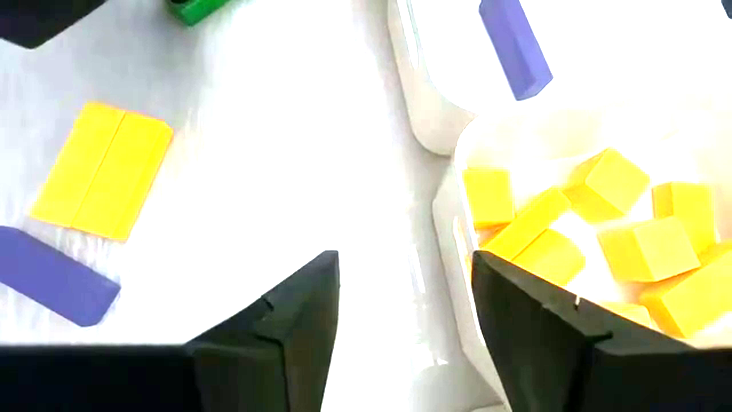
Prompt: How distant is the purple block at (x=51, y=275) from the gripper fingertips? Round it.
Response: approximately 21 cm

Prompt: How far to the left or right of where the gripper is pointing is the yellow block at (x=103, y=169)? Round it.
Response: 17 cm to the left

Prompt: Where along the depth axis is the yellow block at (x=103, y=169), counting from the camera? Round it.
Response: approximately 22 cm

